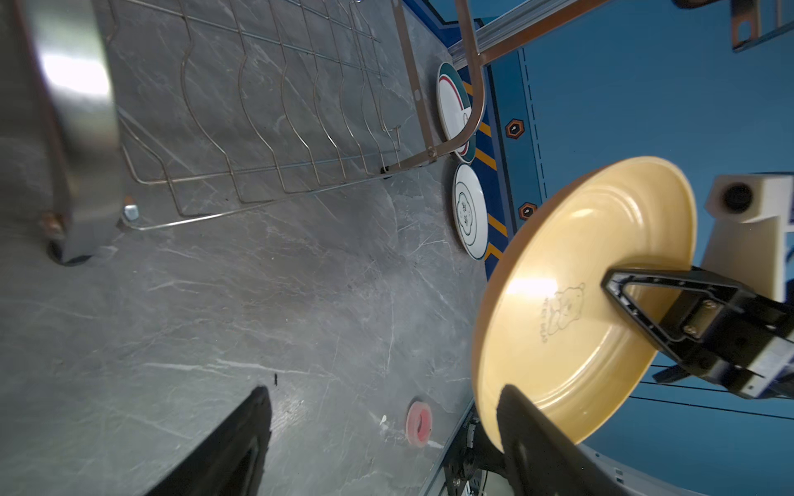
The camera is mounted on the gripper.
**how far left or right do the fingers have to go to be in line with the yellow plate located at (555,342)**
right: 12.4 centimetres

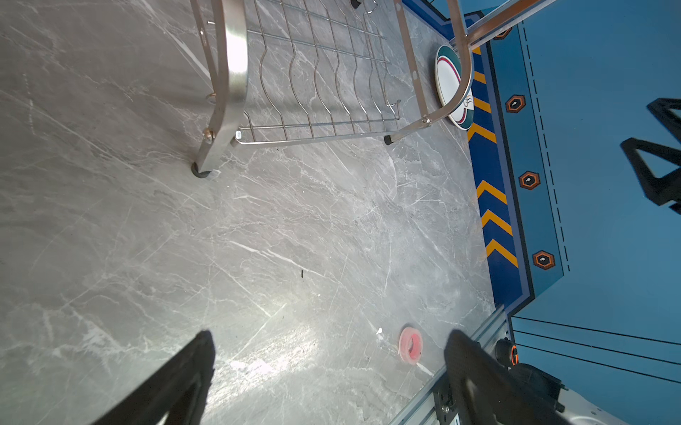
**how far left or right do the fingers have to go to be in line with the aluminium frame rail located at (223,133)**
left: 6.7 centimetres

